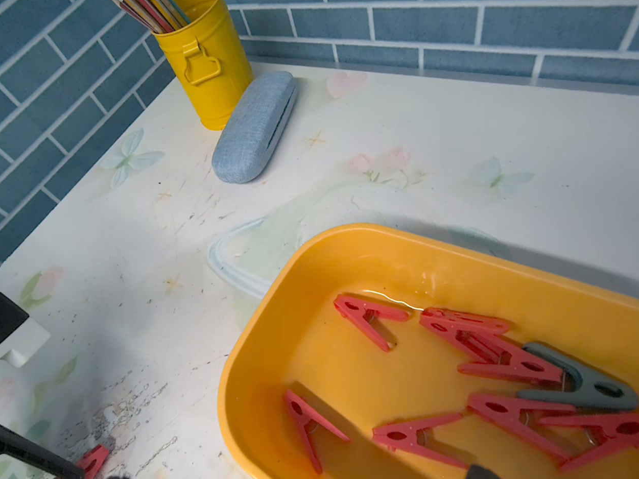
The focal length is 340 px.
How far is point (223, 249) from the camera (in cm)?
36.3
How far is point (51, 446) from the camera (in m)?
0.313
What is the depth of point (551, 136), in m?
0.308
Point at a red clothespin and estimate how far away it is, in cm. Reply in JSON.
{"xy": [303, 413], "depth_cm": 24.7}
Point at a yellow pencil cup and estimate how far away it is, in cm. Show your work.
Location: (204, 50)
Endpoints: (175, 74), (240, 42)
Span in pixels = √((240 − 175)² + (74 − 42)²) = 72 px
Real span ≈ 8.5 cm
Distance from the camera = focal length × real span / span in pixels = 340 × 8.5 / 72 = 40.1 cm
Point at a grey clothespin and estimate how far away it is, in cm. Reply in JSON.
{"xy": [596, 390], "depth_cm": 20.5}
